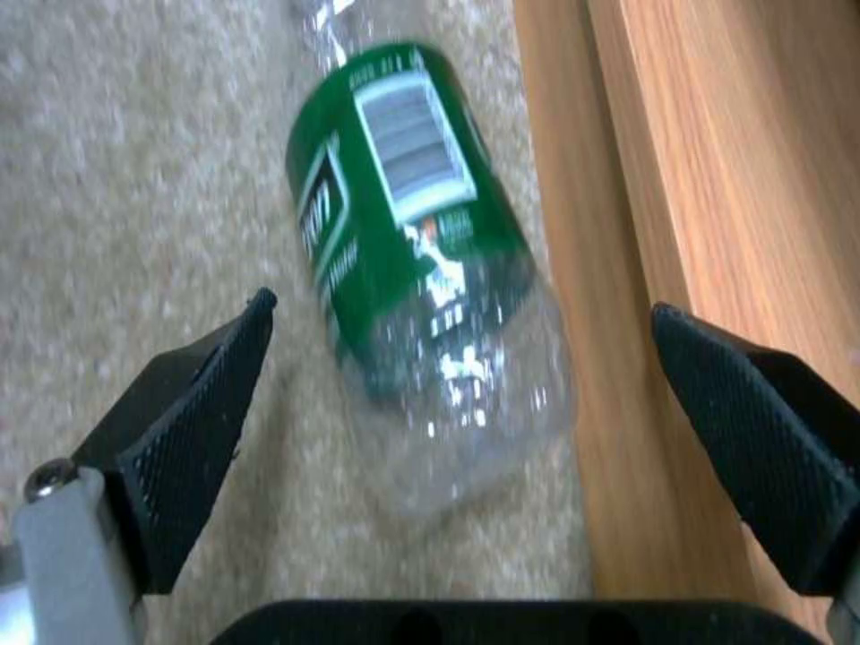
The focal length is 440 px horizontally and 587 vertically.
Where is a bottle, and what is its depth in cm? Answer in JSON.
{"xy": [443, 319], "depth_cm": 9.9}
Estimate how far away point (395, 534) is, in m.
0.141
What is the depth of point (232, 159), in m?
0.156
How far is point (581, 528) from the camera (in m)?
0.162
